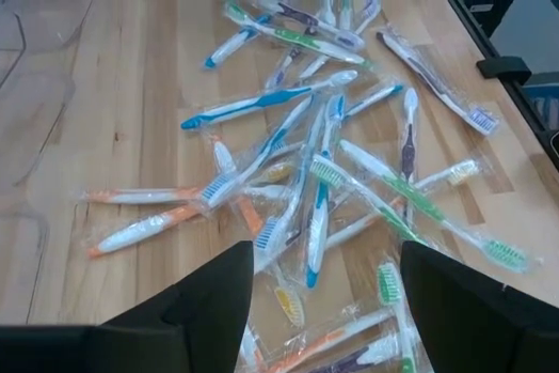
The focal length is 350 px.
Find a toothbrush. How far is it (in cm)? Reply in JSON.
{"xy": [497, 251], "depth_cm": 25.5}
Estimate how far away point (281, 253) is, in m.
0.26
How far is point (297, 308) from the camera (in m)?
0.25
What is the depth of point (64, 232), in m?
0.28
